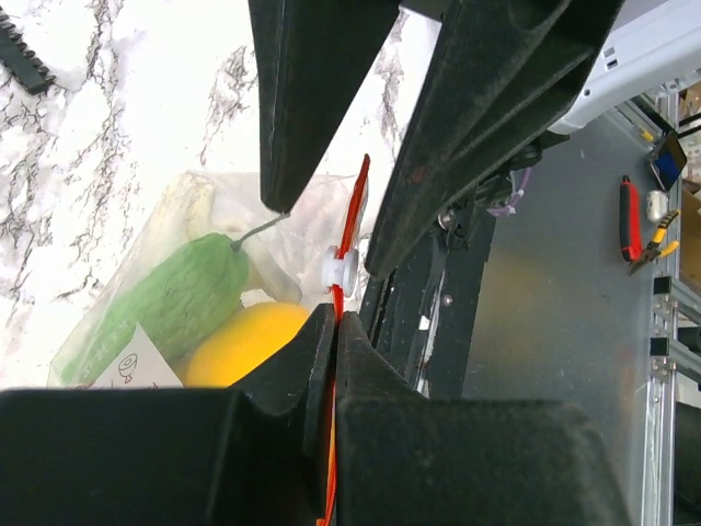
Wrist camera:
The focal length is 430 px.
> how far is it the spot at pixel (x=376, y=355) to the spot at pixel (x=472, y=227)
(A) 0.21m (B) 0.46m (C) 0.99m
B
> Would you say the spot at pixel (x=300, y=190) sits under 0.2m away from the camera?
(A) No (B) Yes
B
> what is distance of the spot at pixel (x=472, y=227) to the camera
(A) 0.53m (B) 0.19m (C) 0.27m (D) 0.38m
A
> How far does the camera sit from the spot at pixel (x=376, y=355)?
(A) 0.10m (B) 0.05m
A
